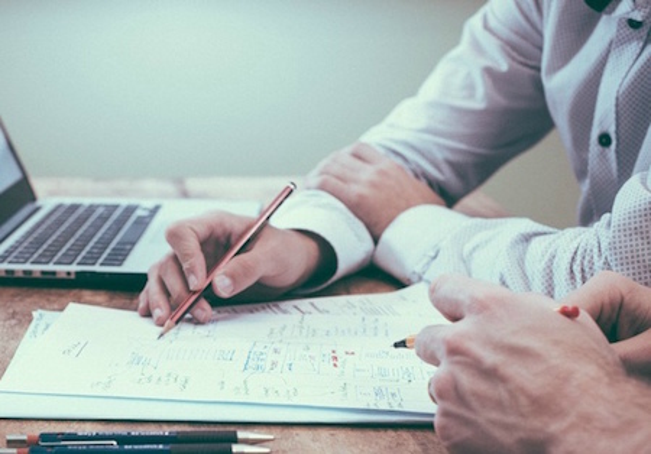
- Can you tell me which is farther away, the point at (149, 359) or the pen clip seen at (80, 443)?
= point at (149, 359)
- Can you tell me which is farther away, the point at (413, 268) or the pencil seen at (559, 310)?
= point at (413, 268)
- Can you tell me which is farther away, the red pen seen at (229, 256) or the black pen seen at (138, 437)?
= red pen
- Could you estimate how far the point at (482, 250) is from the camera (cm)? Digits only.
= 89.4
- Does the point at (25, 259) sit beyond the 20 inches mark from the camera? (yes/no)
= Yes.
